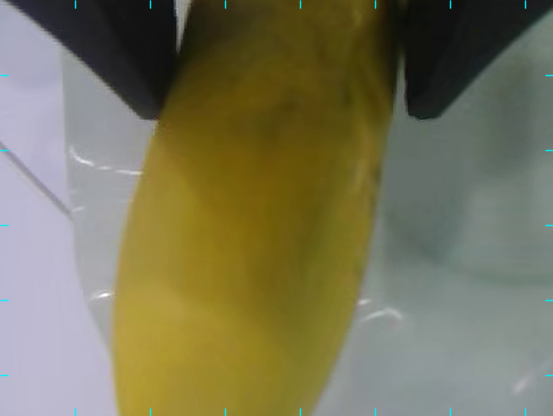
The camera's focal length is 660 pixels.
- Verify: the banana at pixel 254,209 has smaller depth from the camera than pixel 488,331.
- yes
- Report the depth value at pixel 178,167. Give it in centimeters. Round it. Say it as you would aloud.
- ten centimetres
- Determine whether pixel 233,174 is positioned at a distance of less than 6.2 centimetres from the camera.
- no
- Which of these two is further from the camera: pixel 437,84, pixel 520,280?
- pixel 520,280
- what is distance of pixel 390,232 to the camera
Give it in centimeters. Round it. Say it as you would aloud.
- seventeen centimetres
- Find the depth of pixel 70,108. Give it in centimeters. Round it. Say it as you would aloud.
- twenty-seven centimetres
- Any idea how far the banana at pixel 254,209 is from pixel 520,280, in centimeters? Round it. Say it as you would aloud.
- nine centimetres
